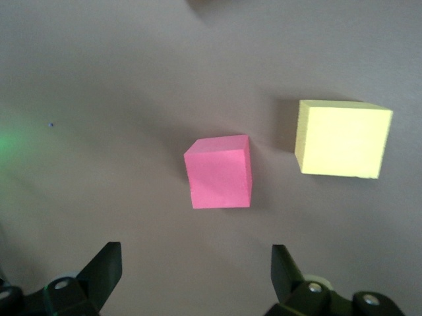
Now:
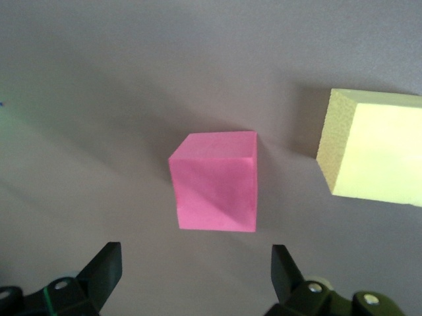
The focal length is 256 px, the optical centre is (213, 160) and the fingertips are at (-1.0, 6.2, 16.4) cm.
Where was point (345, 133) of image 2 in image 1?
[305, 128]
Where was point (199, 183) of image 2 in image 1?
[206, 171]
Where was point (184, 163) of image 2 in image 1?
[195, 157]
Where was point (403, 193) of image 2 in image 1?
[351, 169]
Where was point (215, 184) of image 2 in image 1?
[218, 172]
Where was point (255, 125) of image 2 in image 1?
[246, 130]
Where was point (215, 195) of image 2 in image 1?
[219, 180]
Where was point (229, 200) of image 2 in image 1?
[229, 183]
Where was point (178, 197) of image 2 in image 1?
[191, 184]
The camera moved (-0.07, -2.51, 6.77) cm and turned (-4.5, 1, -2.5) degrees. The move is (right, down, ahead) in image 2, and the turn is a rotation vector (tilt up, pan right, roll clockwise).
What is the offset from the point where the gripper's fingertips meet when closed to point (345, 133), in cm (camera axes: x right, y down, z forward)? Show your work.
Match in image 1: (305, 128)
Lens distortion: small
Without the rotation = (305, 128) rotated by (4.5, -1, 2.5) degrees = (303, 112)
Disparity in x = 303 - 345 = -42 px
Pixels from centre = 303 - 213 = 90 px
Depth = (focal length * move right - pixels from centre * move ahead) / disparity = (256 * (-0.07) - 90 * 6.77) / (-42) = (-17.92 - 609.3) / (-42) = -627.22 / (-42) = 14.9 cm
Right of the camera = (x - centre x) * depth / focal length = (345 - 213) * 14.9 / 256 = 7.7 cm
Down from the camera = (y - centre y) * depth / focal length = (133 - 160) * 14.9 / 256 = -1.6 cm
From the fingertips = (right, down, depth) - fingertips = (7.7, -1.6, 14.9) - (-1.0, 6.2, 16.4) = (8.7, -7.8, -1.5) cm
Would the fingertips close on that exact spot? no
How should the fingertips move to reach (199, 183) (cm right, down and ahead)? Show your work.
Match in image 1: (206, 171)
Lens distortion: small
Without the rotation = (206, 171) rotated by (4.5, -1, 2.5) degrees = (201, 150)
Disparity in y = 150 - 183 = -33 px
Pixels from centre = 150 - 160 = -10 px
Depth = (focal length * move down - pixels from centre * move ahead) / disparity = (256 * (-2.51) - (-10) * 6.77) / (-33) = (-642.56 - (-67.7)) / (-33) = -574.86 / (-33) = 17.4 cm
Right of the camera = (x - centre x) * depth / focal length = (199 - 213) * 17.4 / 256 = -1.0 cm
Down from the camera = (y - centre y) * depth / focal length = (183 - 160) * 17.4 / 256 = 1.6 cm
From the fingertips = (right, down, depth) - fingertips = (-1.0, 1.6, 17.4) - (-1.0, 6.2, 16.4) = (0.0, -4.6, 1.0) cm
Would the fingertips close on that exact spot? no
